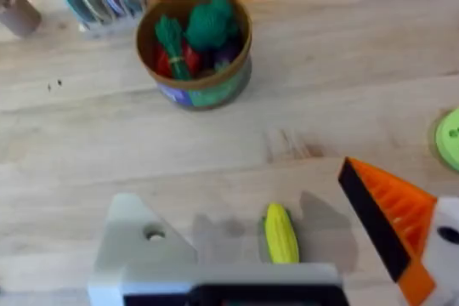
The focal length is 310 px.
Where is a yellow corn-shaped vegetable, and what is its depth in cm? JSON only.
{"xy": [281, 234], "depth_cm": 34.9}
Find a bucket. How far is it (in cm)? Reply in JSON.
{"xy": [197, 51], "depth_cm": 39.8}
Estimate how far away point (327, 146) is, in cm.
39.7
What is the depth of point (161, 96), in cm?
45.8
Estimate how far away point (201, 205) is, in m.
0.402
